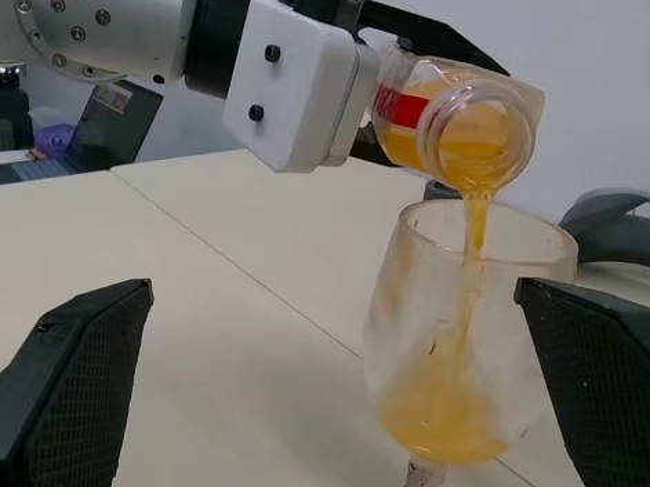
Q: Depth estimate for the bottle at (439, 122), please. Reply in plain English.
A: Somewhere near 17.0 cm.
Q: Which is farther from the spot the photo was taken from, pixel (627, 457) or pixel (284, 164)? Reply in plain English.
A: Pixel (284, 164) is the farther one.
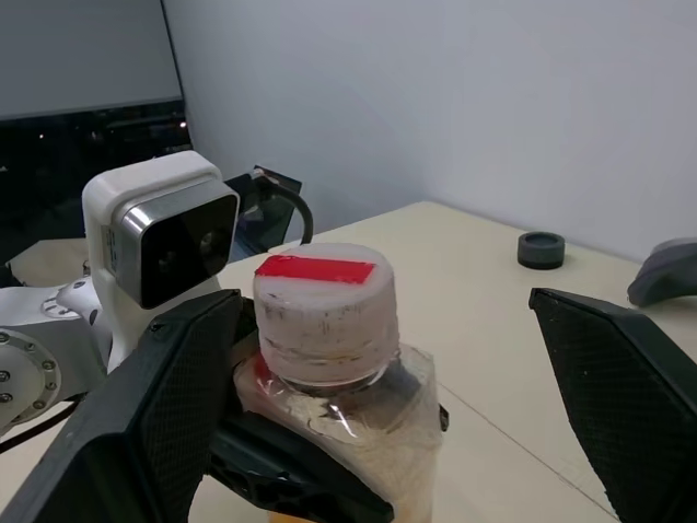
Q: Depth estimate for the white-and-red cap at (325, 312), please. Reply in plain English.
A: Somewhere near 9.6 cm.
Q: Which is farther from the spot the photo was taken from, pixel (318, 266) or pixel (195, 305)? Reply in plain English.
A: Pixel (318, 266) is the farther one.
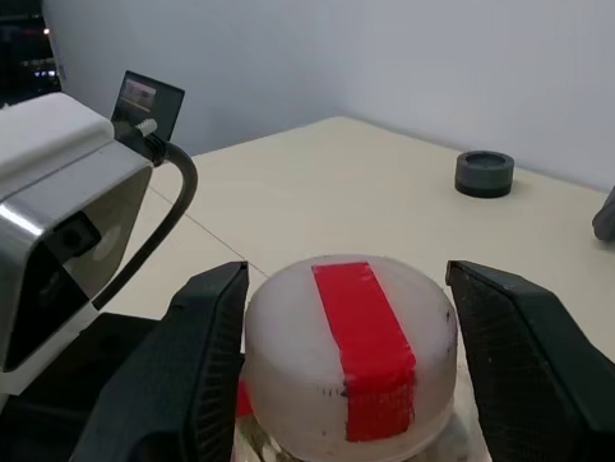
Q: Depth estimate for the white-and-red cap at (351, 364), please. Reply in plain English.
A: Somewhere near 7.9 cm.
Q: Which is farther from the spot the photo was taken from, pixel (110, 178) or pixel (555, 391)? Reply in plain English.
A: Pixel (110, 178) is the farther one.
